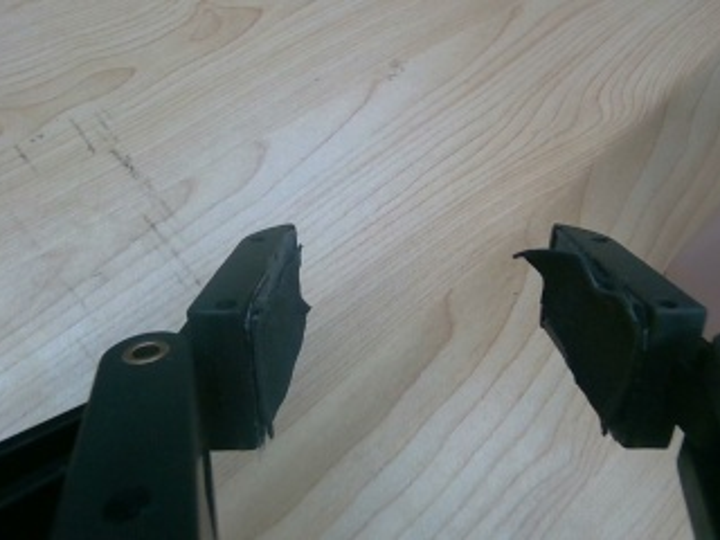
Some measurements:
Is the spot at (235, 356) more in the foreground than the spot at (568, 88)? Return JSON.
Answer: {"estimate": true}
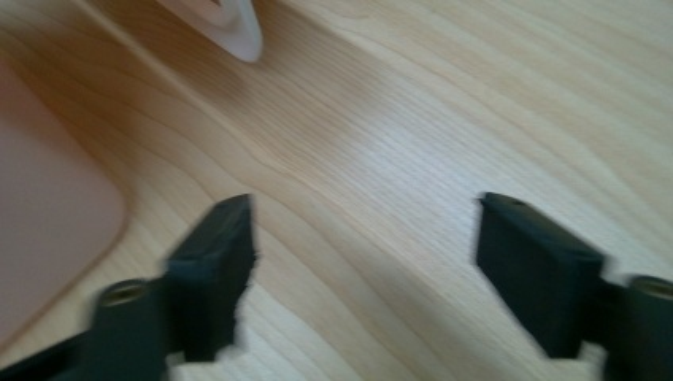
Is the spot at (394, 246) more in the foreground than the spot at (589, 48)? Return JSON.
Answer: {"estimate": true}
